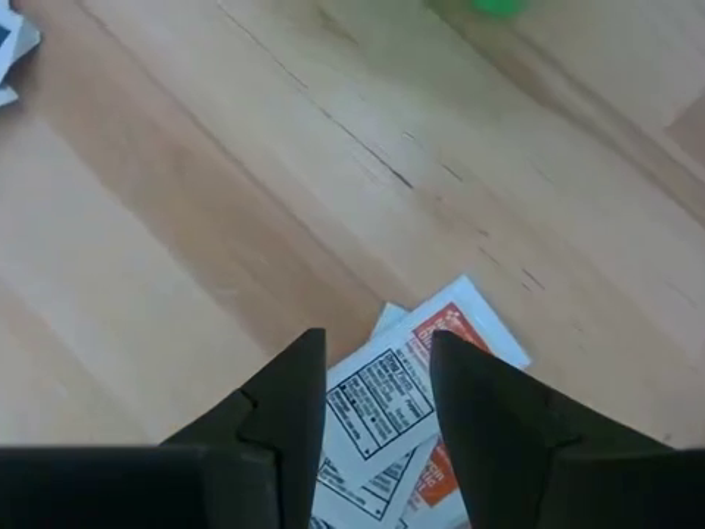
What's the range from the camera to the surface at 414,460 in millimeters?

138 mm

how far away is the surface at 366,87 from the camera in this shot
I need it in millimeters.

147 mm

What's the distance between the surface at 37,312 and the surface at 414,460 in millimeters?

122 mm

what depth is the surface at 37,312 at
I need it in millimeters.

143 mm

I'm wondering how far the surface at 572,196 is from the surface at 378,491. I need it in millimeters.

103 mm

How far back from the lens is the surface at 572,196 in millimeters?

144 mm

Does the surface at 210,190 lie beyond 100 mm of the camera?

yes

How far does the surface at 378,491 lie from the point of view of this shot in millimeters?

138 mm

